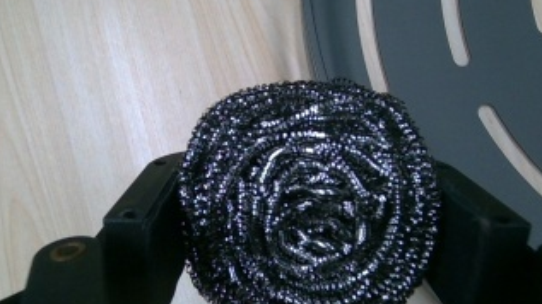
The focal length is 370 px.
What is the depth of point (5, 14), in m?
0.205
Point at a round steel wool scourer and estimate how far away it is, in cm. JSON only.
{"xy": [308, 190], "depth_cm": 6.6}
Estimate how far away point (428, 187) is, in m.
0.070
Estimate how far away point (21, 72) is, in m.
0.201
